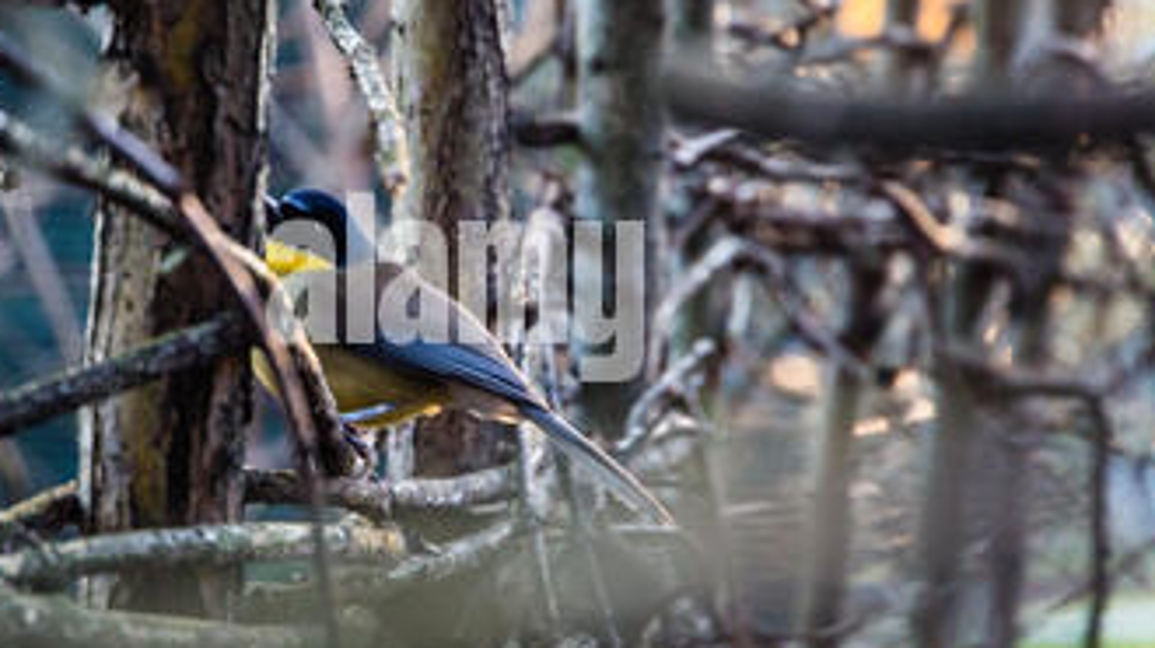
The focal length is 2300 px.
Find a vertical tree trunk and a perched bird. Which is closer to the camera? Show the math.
Vertical tree trunk: pixel (617, 194), depth ≈ 117.4 cm
Perched bird: pixel (407, 341), depth ≈ 101.3 cm
Compare the depths: 101.3 < 117.4
Closer: perched bird
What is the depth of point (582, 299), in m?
1.170
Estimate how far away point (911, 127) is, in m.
0.541
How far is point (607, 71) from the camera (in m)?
1.186
